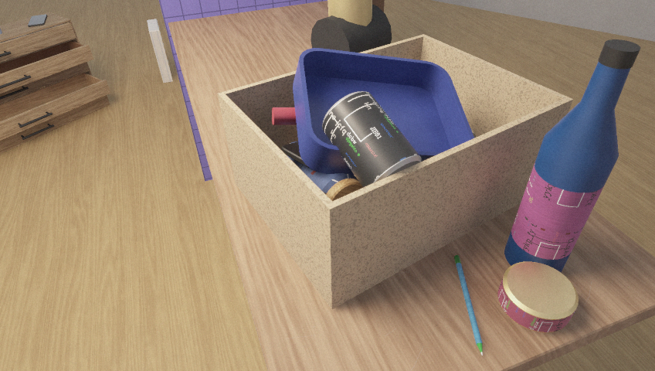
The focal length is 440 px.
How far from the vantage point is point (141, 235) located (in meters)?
1.544

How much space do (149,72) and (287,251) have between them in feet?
7.665

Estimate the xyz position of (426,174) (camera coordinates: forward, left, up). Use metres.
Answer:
(0.500, -0.114, 0.013)

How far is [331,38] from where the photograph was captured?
2.646 feet

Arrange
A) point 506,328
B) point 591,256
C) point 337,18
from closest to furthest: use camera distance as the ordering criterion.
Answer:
point 506,328 → point 591,256 → point 337,18

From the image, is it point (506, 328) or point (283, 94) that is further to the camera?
point (283, 94)

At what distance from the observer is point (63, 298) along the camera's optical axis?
1341mm

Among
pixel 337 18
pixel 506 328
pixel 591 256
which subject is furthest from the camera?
pixel 337 18

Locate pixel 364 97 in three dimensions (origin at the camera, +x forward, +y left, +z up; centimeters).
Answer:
(51.2, -4.4, 10.4)

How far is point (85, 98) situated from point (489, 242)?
2.089 m

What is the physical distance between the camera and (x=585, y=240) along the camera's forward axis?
62.6 centimetres

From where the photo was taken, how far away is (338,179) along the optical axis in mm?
551

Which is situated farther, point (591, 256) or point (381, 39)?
point (381, 39)

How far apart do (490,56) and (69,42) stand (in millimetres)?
2340

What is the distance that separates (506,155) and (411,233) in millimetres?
168

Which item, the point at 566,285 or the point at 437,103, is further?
the point at 437,103

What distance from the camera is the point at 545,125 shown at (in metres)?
0.597

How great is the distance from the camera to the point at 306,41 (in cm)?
122.9

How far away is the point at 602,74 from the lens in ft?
1.390

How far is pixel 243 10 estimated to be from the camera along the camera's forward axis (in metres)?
1.432

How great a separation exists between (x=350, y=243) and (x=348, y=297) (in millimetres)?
101

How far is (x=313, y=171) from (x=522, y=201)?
0.269 metres

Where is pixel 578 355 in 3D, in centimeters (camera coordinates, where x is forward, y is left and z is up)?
(116.5, -67.0, -45.5)
